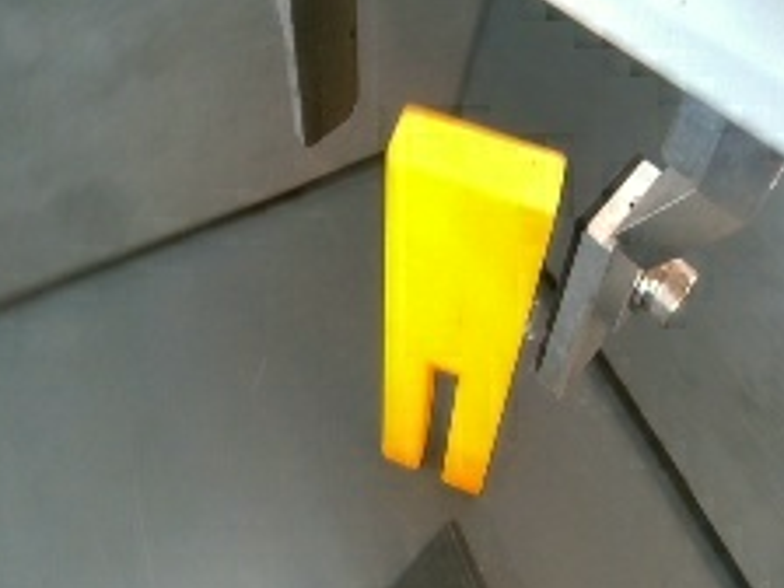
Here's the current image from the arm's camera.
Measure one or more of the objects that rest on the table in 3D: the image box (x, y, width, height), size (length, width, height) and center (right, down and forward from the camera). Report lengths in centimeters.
- yellow block: [382, 105, 185, 389], [5.1, 2.2, 15.0], [2.4, 2.1, 22.5] cm

